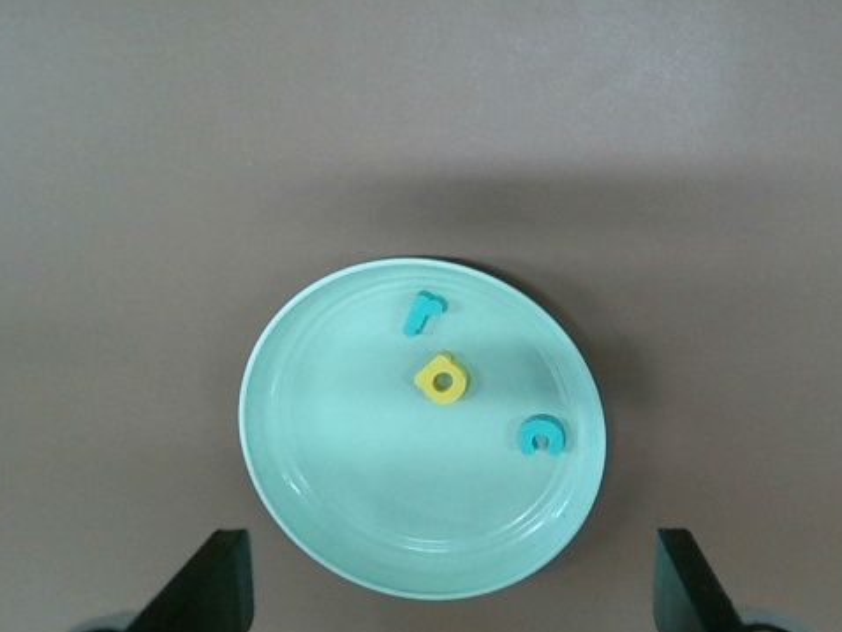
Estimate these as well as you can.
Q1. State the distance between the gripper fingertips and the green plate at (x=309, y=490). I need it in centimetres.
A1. The distance separating the green plate at (x=309, y=490) from the fingertips is 25.6 centimeters.

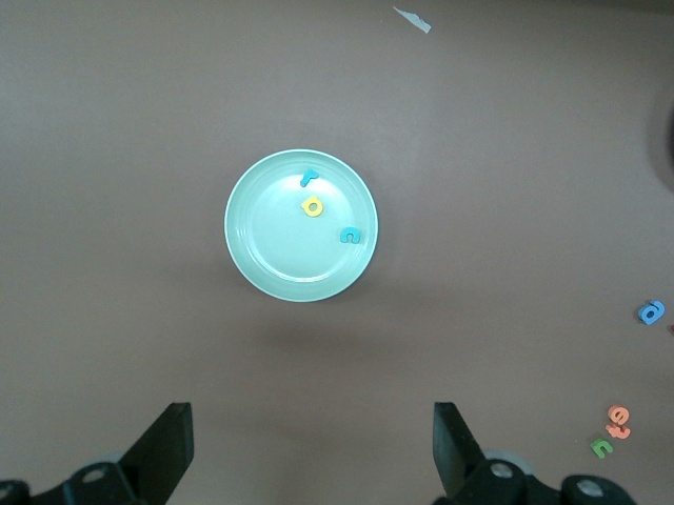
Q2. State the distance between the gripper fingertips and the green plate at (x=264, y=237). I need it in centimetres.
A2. The distance separating the green plate from the fingertips is 40.7 centimeters.

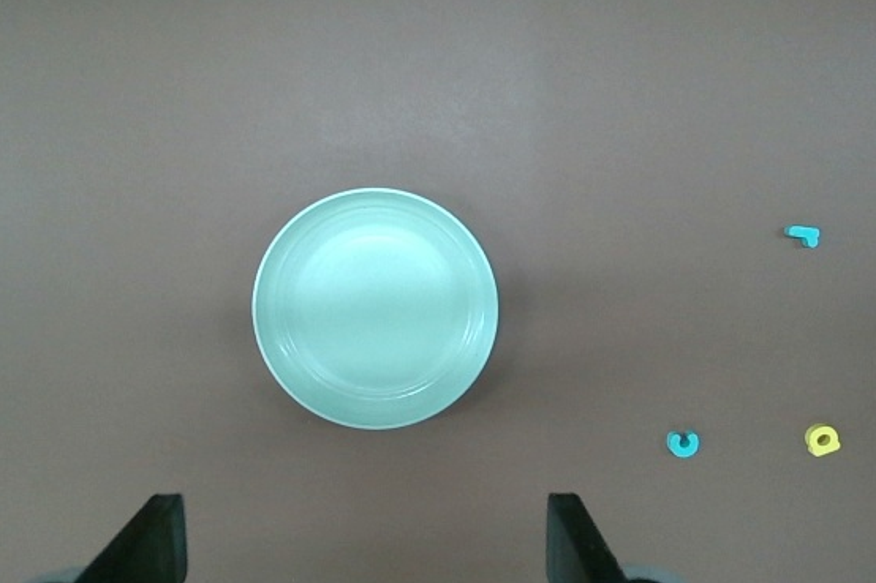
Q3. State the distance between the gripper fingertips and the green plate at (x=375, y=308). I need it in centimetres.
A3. The distance separating the green plate at (x=375, y=308) from the fingertips is 35.4 centimeters.

